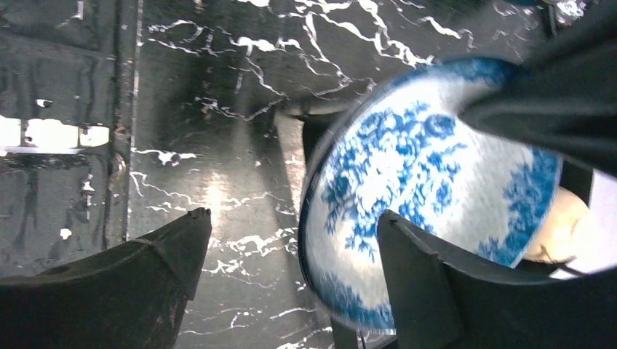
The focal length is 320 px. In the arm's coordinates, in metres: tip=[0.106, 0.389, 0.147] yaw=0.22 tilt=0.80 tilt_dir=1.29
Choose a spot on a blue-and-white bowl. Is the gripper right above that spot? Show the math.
Blue-and-white bowl: pixel (401, 160)
Going straight down, the gripper lands at: (292, 215)
Offset right in the picture ~ 0.055 m
Offset up in the picture ~ 0.023 m
Picture right, in the arm's axes = (cos(yaw), sin(yaw)) = (cos(0.22), sin(0.22)) = (0.976, 0.218)
Picture up, in the arm's axes = (-sin(yaw), cos(yaw)) = (-0.218, 0.976)
Move = offset right * picture right + offset up * picture up = 0.055 * (0.976, 0.218) + 0.023 * (-0.218, 0.976) = (0.049, 0.034) m
Target = tip + move = (0.106, 0.389) + (0.049, 0.034) = (0.155, 0.423) m
Distance to move = sqrt(0.049**2 + 0.034**2) = 0.060 m
Lined up (within 0.02 m)? 0.060 >= 0.02, so no
